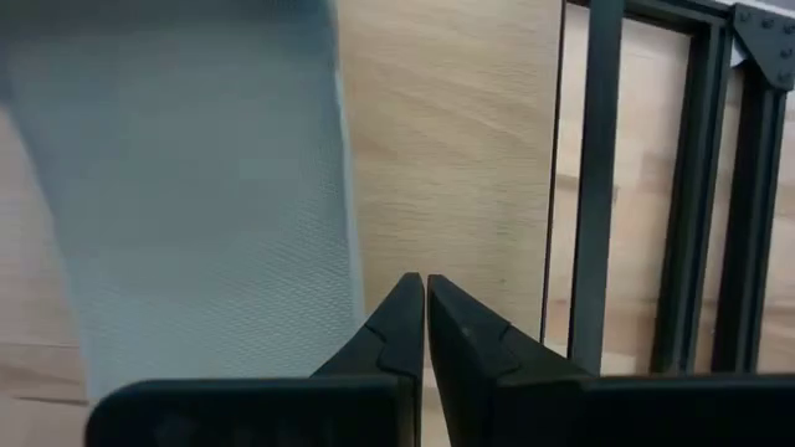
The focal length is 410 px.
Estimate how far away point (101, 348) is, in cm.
16.6
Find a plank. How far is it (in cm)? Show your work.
Pixel: (460, 124)
Opposite edges: (354, 169), (550, 169)
Size in the image = 550 − 354 = 196 px
Actual size ≈ 7.7 cm
Depth = focal length × actual size ÷ size in the image = 410 × 7.7 ÷ 196 = 16.1 cm
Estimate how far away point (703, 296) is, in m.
0.327
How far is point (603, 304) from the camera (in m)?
0.121
